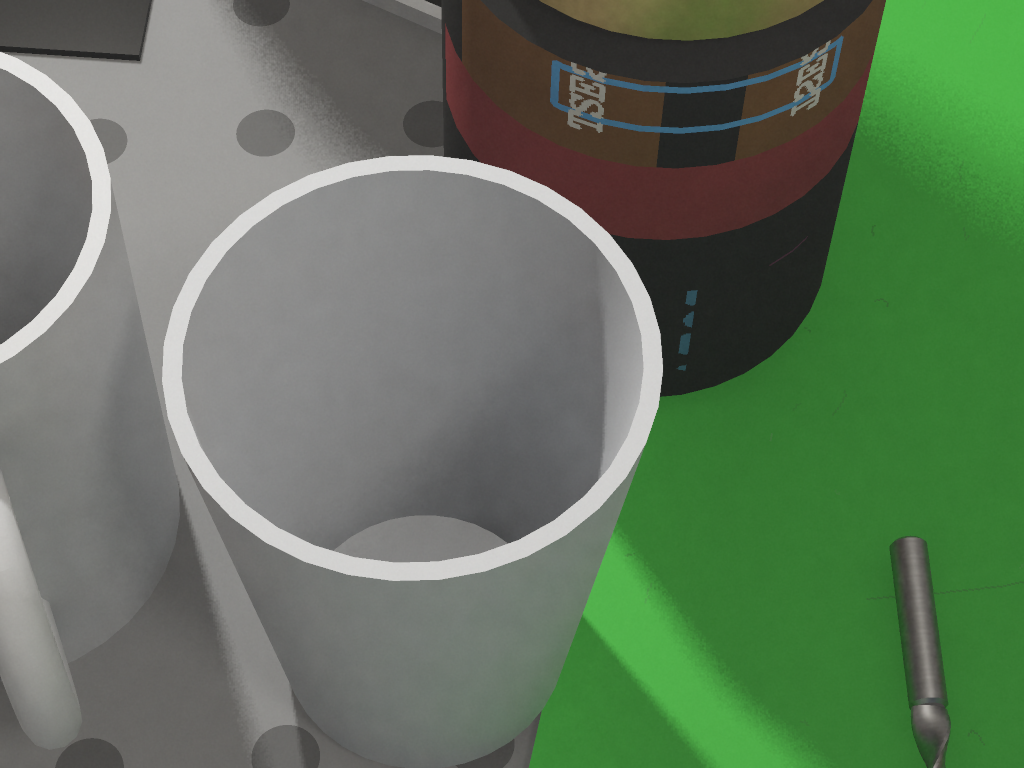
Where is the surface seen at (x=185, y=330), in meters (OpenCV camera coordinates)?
(-0.051, -0.008, 0.368)

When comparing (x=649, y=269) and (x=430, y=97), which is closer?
(x=649, y=269)

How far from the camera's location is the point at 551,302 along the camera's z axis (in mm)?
398

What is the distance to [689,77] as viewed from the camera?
0.388 meters

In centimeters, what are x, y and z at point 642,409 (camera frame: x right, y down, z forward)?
(2.0, 0.4, 36.2)

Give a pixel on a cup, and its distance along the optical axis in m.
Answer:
(415, 438), 0.442 m

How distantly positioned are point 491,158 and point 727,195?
0.145ft

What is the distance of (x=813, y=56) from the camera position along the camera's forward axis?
1.292 ft

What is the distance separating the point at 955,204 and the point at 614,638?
5.03 inches

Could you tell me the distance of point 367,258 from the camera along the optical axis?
40.0 centimetres

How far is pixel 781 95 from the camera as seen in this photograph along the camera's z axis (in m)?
0.398

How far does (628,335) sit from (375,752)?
105 millimetres

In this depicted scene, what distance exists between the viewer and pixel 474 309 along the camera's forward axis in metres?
0.410

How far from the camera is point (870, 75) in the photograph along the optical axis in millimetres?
526

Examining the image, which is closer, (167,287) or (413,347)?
(413,347)

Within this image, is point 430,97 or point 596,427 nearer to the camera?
point 596,427

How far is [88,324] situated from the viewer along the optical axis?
1.247 feet

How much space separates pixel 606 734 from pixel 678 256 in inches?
3.57
